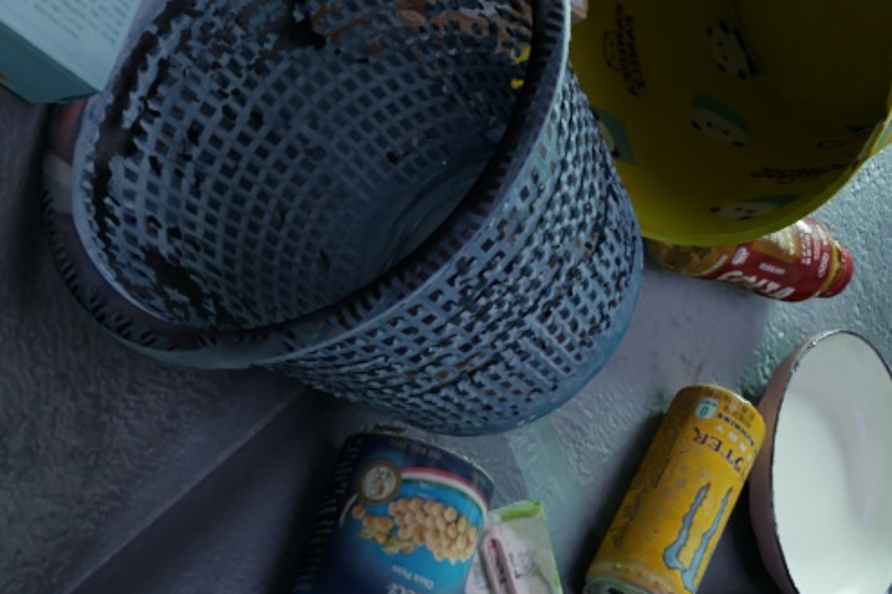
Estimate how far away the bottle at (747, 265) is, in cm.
102.5
